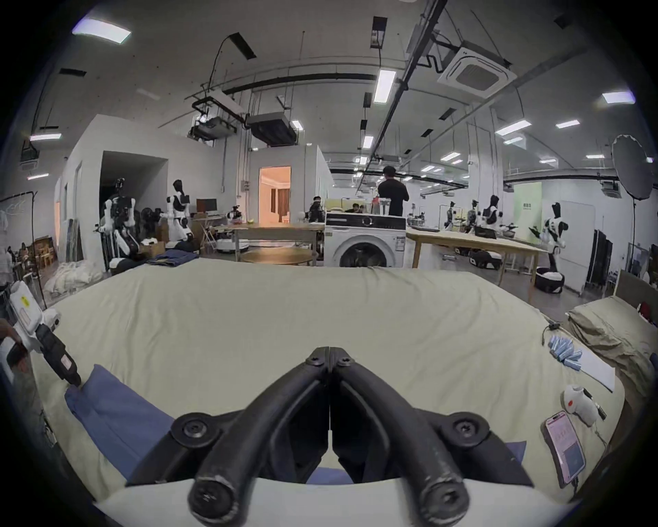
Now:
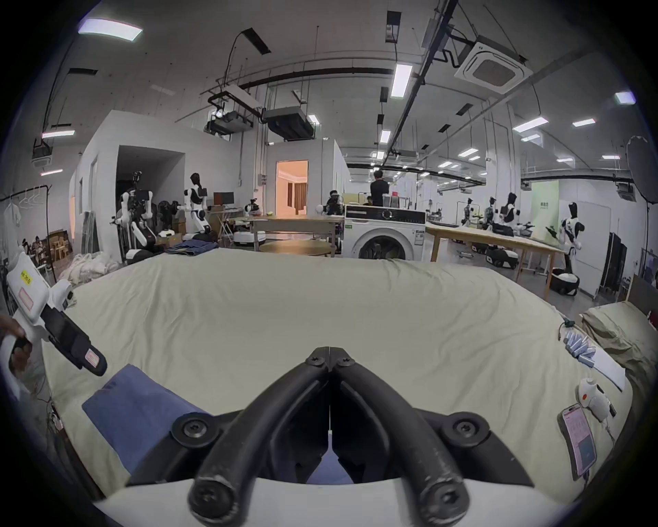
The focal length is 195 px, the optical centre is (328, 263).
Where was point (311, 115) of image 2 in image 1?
[294, 121]
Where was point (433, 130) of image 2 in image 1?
[416, 135]
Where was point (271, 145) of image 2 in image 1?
[254, 151]
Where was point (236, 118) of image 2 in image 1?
[220, 123]
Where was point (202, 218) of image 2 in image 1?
[184, 226]
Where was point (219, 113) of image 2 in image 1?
[203, 119]
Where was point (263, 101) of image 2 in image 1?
[247, 106]
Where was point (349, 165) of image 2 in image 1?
[332, 170]
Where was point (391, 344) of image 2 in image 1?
[369, 356]
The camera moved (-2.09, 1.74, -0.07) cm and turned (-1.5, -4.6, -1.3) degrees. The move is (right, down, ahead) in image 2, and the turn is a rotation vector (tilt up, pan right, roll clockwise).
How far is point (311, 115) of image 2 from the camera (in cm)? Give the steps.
Same point in image 1: (294, 121)
Lens distortion: too large to triangulate
Depth by eye ≈ 668.0 cm
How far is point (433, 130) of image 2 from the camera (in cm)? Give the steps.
Same point in image 1: (416, 135)
Lens distortion: too large to triangulate
Depth by eye ≈ 670.8 cm
